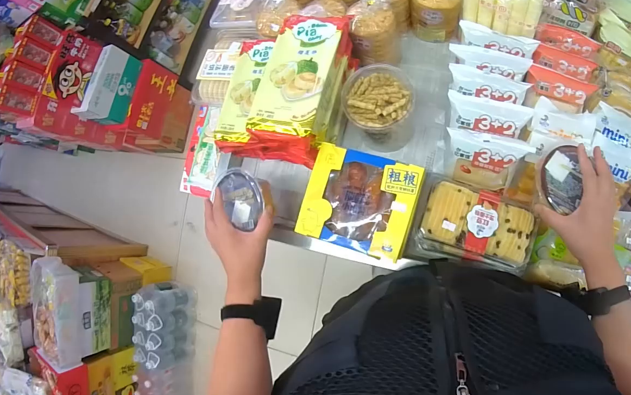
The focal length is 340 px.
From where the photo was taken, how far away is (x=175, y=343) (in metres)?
1.322

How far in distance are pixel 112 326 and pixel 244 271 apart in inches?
43.55

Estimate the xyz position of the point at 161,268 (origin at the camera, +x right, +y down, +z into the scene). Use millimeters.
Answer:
(-777, 323, 1512)

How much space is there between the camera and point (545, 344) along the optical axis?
181 millimetres

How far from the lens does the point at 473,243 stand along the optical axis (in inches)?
18.76

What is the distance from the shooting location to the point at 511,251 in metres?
0.464

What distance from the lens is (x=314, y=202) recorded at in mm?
509

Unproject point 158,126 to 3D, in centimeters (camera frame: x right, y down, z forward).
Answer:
(-74.6, -34.4, 142.9)

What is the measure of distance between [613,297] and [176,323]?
1529 millimetres

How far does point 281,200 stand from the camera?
0.674m

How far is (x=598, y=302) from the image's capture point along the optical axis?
0.294 m

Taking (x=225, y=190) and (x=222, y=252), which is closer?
(x=222, y=252)

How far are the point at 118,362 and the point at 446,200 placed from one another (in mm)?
1482

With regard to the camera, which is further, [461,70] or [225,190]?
[225,190]

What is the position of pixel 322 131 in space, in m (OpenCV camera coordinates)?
(0.008, -0.107, 0.533)

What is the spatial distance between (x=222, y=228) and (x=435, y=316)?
36.2 cm

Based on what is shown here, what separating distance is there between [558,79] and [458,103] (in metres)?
0.194

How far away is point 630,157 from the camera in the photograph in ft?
1.320

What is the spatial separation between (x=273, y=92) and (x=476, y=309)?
41.8 cm

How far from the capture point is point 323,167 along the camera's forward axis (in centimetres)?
50.8

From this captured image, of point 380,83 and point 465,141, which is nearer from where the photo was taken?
point 465,141
